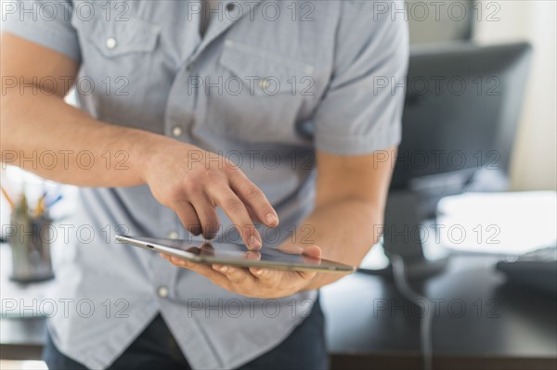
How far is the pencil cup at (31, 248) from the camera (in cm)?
199.6
